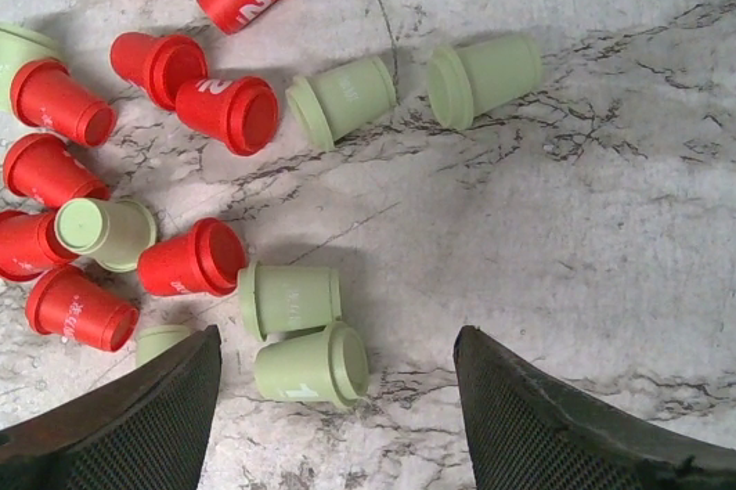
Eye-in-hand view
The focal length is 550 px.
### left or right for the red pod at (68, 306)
left

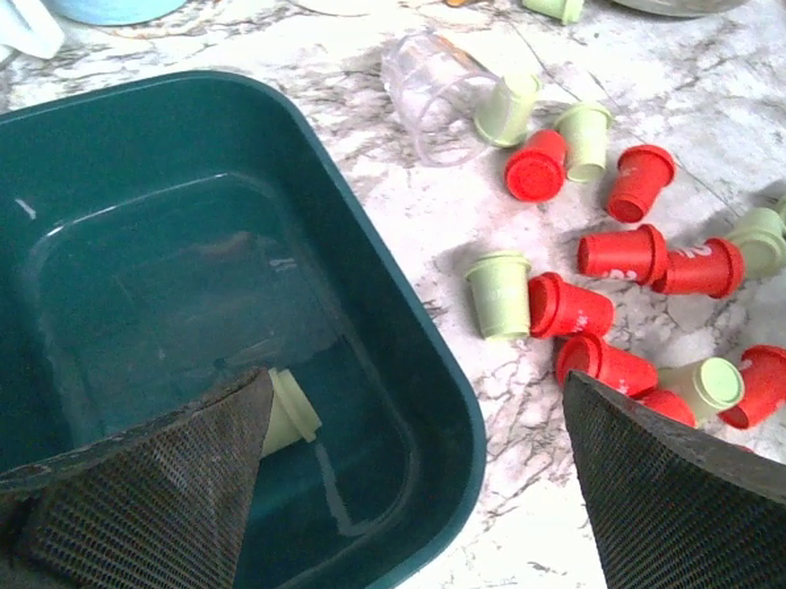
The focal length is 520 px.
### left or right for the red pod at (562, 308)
right

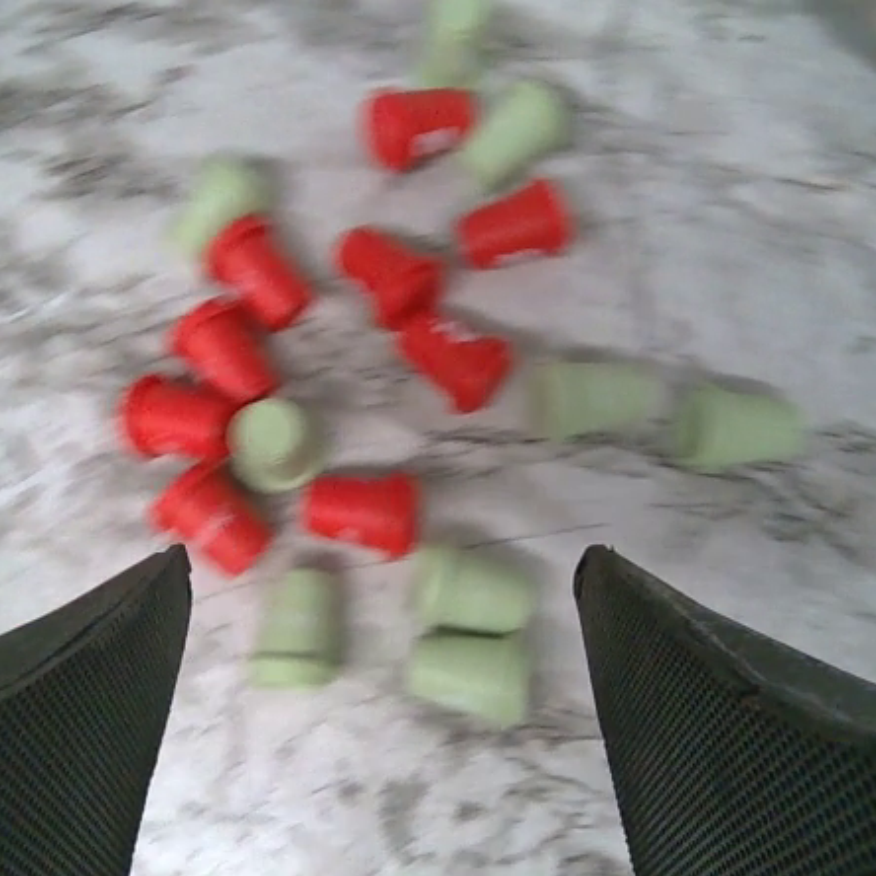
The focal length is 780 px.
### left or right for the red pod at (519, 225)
right

